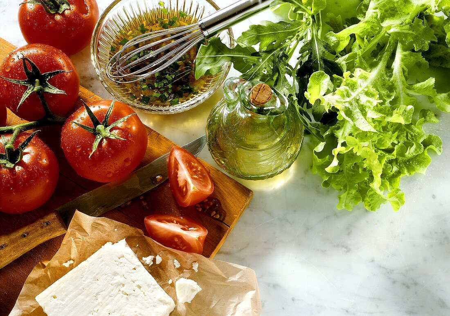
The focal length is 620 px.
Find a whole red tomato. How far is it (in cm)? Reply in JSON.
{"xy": [107, 148], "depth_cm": 50.2}
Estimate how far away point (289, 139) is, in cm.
52.2
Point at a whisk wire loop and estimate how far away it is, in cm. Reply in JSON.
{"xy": [168, 52], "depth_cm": 56.3}
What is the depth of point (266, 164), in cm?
52.9
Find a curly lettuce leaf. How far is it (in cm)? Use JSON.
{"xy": [374, 131], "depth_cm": 48.1}
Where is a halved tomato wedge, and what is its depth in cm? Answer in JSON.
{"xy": [176, 232], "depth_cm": 53.0}
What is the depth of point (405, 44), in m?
0.510
